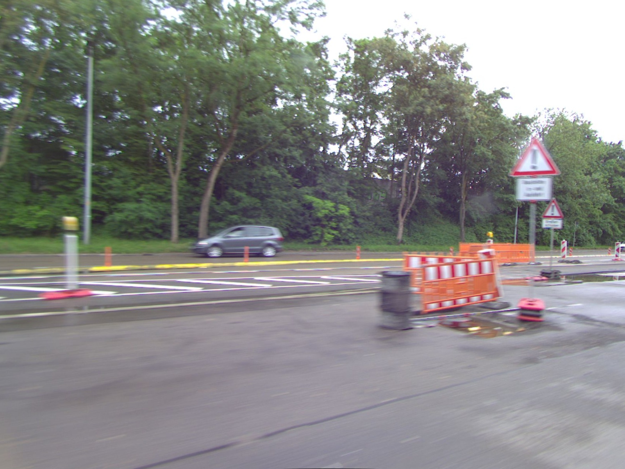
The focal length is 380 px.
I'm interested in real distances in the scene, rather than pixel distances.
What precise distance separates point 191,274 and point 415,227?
2569 cm

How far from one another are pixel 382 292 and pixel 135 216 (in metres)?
19.3

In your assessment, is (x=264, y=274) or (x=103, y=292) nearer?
(x=103, y=292)

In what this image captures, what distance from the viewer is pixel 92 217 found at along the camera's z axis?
937 inches

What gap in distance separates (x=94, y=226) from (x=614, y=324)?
2417 cm

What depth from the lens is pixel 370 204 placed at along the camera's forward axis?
33552 millimetres

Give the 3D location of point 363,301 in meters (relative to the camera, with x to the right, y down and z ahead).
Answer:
(1.12, 1.39, 8.29)

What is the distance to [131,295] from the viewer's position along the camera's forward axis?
330 inches

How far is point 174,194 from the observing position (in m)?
22.4

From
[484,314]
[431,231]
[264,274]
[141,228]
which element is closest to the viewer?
[484,314]

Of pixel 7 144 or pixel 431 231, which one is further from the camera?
pixel 431 231

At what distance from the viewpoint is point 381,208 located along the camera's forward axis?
34.2 meters

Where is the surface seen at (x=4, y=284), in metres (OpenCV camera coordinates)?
(-6.78, 1.06, 8.84)

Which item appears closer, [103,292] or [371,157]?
[103,292]

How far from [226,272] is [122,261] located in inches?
211

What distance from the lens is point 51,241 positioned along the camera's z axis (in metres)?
19.6

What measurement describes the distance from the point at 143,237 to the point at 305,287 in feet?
52.7

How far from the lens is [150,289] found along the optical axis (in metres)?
8.98

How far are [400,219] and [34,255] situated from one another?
23.3m

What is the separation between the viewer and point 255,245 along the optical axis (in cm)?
2072

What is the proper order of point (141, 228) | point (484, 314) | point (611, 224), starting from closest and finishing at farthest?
point (484, 314), point (141, 228), point (611, 224)

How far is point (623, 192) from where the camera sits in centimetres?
5804

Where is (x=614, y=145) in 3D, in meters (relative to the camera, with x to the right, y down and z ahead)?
(45.53, -12.93, 55.85)
